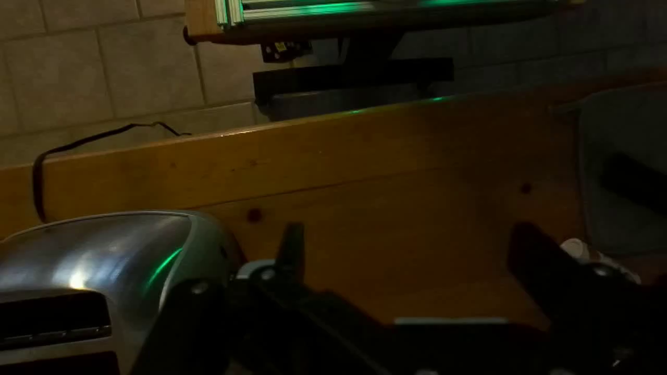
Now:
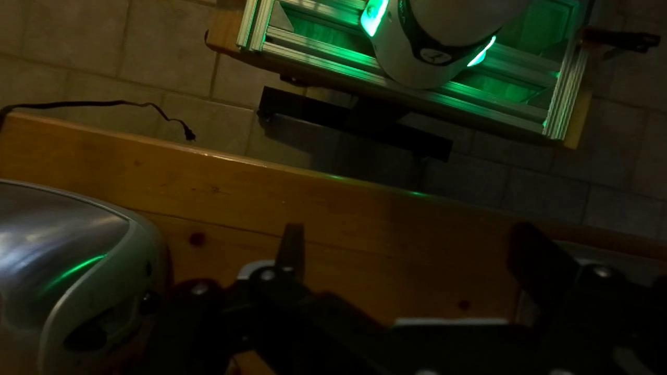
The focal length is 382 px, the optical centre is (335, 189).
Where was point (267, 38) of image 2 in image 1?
[244, 7]
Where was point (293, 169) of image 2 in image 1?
[317, 117]
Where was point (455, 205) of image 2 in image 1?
[485, 95]
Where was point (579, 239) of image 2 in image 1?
[620, 82]
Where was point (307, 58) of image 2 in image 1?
[288, 11]
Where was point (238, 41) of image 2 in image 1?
[219, 20]
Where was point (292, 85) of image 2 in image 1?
[277, 63]
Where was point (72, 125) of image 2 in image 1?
[102, 151]
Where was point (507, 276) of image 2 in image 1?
[559, 144]
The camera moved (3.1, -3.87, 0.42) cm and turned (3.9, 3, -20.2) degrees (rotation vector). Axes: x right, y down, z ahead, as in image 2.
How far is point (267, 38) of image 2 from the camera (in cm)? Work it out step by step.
Same point in image 1: (244, 7)
Lens distortion: small
With the camera's turn undone = (244, 7) rotated by (-3.9, -3, 20.2) degrees = (289, 13)
Disparity in y = 13 − 38 = -25 px
Pixels from centre = 13 − 189 = -176 px
Depth = (focal length × move down − pixels from centre × move ahead) ÷ disparity = (382 × (-3.87) − (-176) × 0.42) ÷ (-25) = (-1478.34 − (-73.92)) ÷ (-25) = -1404.42 ÷ (-25) = 56.2 cm
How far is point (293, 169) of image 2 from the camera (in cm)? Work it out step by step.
Same point in image 1: (317, 117)
Lens distortion: small
With the camera's turn undone = (317, 117) rotated by (-3.9, -3, 20.2) degrees = (319, 138)
Disparity in y = 138 − 169 = -31 px
Pixels from centre = 138 − 189 = -51 px
Depth = (focal length × move down − pixels from centre × move ahead) ÷ disparity = (382 × (-3.87) − (-51) × 0.42) ÷ (-31) = (-1478.34 − (-21.42)) ÷ (-31) = -1456.92 ÷ (-31) = 47.0 cm
